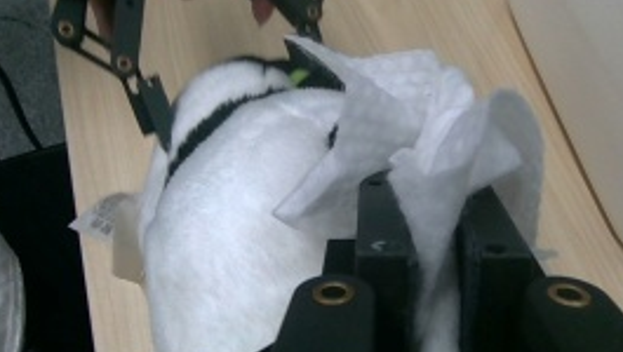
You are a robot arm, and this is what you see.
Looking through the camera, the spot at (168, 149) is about 212mm away.
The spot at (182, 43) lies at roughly 387mm from the camera.
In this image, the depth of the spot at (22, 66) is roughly 1235mm.
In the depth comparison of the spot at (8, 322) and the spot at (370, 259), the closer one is the spot at (370, 259).
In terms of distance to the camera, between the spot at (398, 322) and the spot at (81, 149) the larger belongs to the spot at (81, 149).
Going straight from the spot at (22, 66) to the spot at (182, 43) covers 1026mm.
